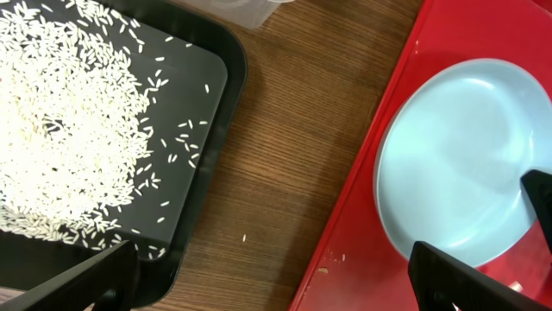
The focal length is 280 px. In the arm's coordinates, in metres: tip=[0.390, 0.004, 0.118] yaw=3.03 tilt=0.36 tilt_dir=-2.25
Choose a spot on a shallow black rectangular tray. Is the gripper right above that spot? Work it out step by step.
Shallow black rectangular tray: pixel (35, 259)
Going straight down, the gripper lands at: (243, 174)
Gap right in the picture ≈ -0.141 m
Gap up in the picture ≈ -0.050 m
Picture right, in the arm's axes = (cos(yaw), sin(yaw)) = (cos(3.03), sin(3.03)) = (-0.994, 0.111)
Picture up, in the arm's axes = (-sin(yaw), cos(yaw)) = (-0.111, -0.994)
Move = gap right · picture right + gap up · picture up = -0.141 · (-0.994, 0.111) + (-0.050) · (-0.111, -0.994) = (0.146, 0.034) m
Target = tip + move = (0.390, 0.004) + (0.146, 0.034) = (0.536, 0.038) m
Distance to move = √(0.146² + 0.034²) = 0.150 m
Lined up (within 0.02 m)? 0.150 ≥ 0.02, so no
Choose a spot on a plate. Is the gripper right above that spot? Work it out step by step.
Plate: pixel (467, 139)
Going straight down, the gripper lands at: (243, 174)
Gap right in the picture ≈ 0.199 m
Gap up in the picture ≈ 0.025 m
Picture right, in the arm's axes = (cos(yaw), sin(yaw)) = (cos(3.03), sin(3.03)) = (-0.994, 0.111)
Picture up, in the arm's axes = (-sin(yaw), cos(yaw)) = (-0.111, -0.994)
Move = gap right · picture right + gap up · picture up = 0.199 · (-0.994, 0.111) + 0.025 · (-0.111, -0.994) = (-0.201, -0.003) m
Target = tip + move = (0.390, 0.004) + (-0.201, -0.003) = (0.189, 0.001) m
Distance to move = √((-0.201)² + (-0.003)²) = 0.201 m
Lined up (within 0.02 m)? 0.201 ≥ 0.02, so no
